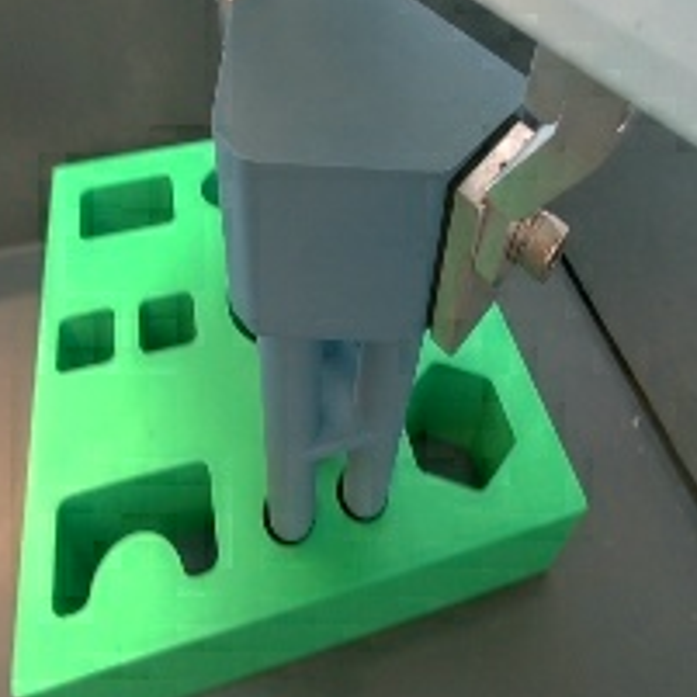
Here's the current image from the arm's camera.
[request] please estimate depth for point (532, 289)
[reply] The camera is 14.5 in from point (532, 289).
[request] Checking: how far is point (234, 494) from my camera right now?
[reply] Looks like 9.0 in.
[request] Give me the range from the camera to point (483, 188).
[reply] It's 4.3 in away.
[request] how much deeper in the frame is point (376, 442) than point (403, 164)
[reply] Point (376, 442) is 3.3 in farther back.
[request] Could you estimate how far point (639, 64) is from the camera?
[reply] Maybe 2.6 in.
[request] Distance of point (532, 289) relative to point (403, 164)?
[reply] About 11.3 in apart.
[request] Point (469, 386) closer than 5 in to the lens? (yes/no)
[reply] No.
